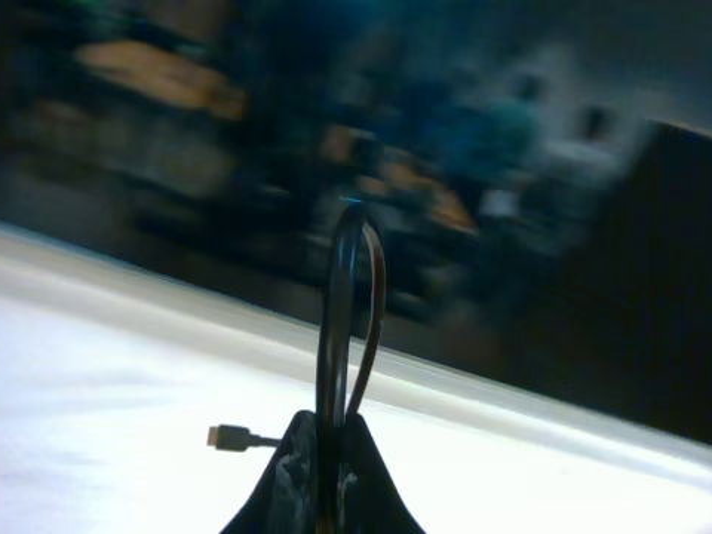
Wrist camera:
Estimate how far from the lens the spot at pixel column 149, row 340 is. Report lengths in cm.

43.2

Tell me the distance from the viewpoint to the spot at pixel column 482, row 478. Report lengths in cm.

56.2

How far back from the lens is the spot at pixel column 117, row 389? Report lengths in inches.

17.8

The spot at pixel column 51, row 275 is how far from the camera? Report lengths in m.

0.409

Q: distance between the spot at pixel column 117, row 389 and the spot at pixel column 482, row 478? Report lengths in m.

0.412

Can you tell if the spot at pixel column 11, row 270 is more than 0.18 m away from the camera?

yes

